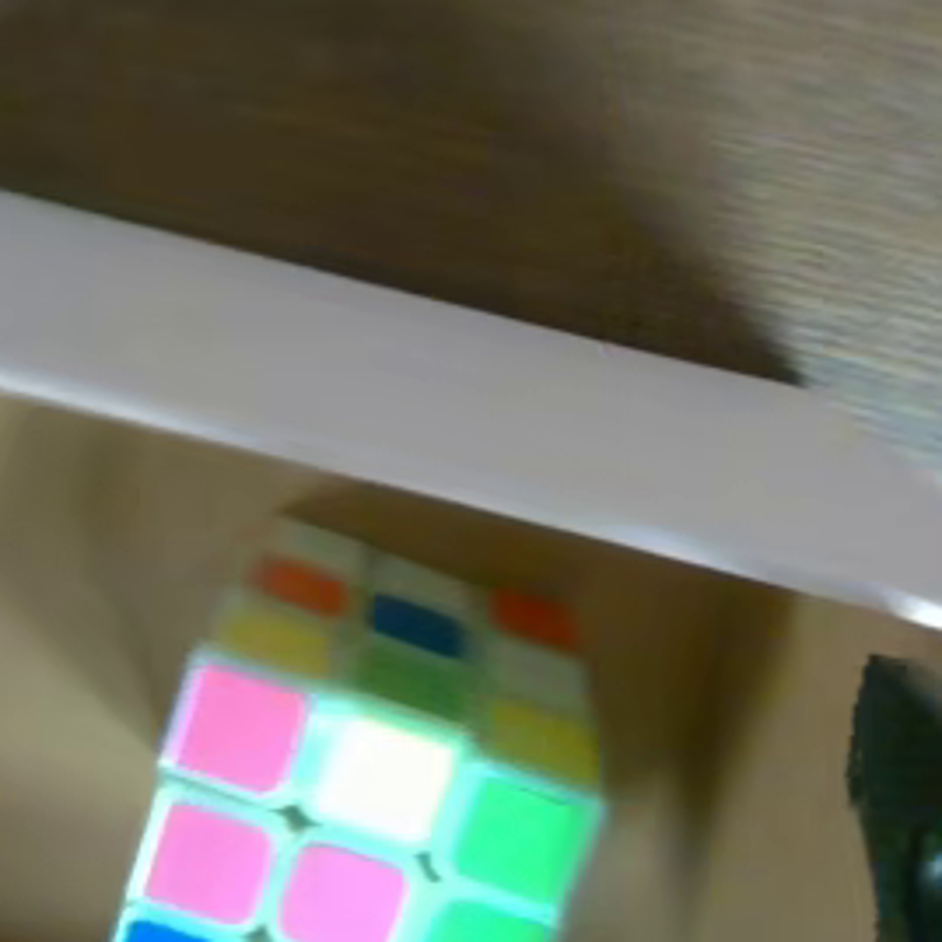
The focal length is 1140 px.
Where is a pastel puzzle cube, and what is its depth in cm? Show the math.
Location: (379, 807)
Opposite edges: (174, 725), (600, 826)
Size in pixels = sqrt((600 - 174)^2 + (826 - 725)^2) = 438 px
Actual size: about 5.6 cm
Depth = focal length * actual size / size in pixels = 1140 * 5.6 / 438 = 14.6 cm
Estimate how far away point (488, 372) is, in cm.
13.9
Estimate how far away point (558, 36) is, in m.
0.186
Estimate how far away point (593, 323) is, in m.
0.193
